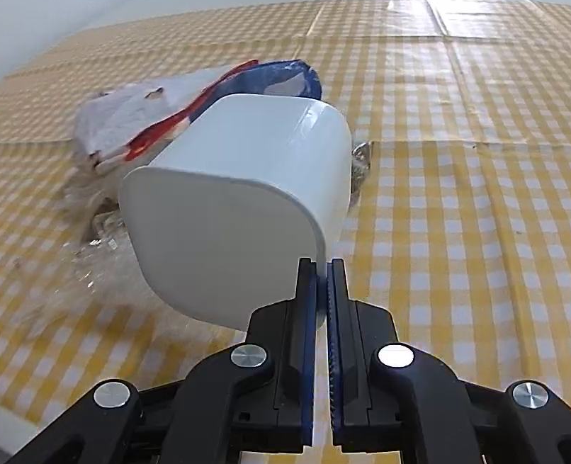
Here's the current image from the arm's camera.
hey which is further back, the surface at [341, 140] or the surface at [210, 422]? The surface at [341, 140].
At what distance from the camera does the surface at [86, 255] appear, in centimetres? Around 27.9 centimetres.
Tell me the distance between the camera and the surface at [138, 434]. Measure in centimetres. Around 6.9 centimetres.
